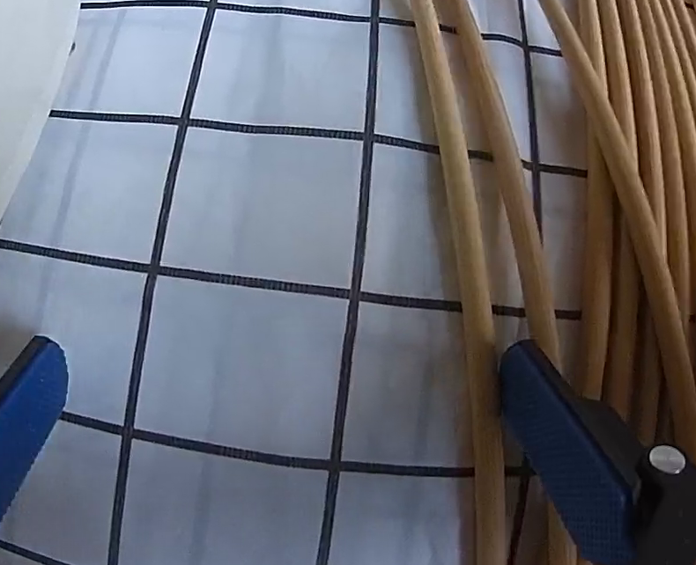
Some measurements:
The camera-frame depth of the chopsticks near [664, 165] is 0.137 meters.
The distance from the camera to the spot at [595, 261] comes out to 0.129 meters.
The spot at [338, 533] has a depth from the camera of 0.114 meters.
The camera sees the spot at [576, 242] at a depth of 0.134 meters.
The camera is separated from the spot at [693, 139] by 0.138 meters.
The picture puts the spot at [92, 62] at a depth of 0.130 meters.
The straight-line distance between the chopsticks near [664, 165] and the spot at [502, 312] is 0.070 meters.
